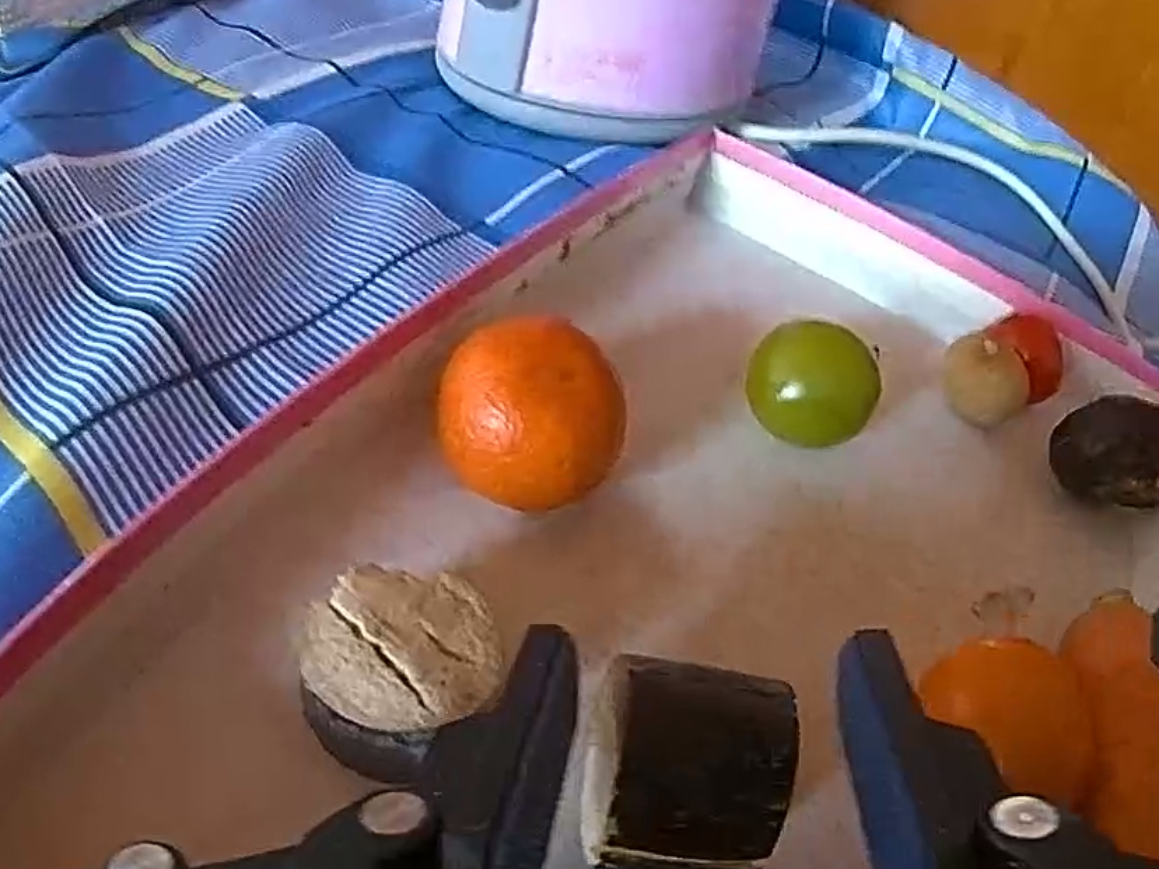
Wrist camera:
The real width of the green fruit at (816, 379) is roughly 3.2 centimeters.
Of the dark round fruit at (1119, 449) and the red tomato, the more distant from the viewpoint is the red tomato.
Looking through the camera, the green fruit at (816, 379) is about 20.0 centimeters away.
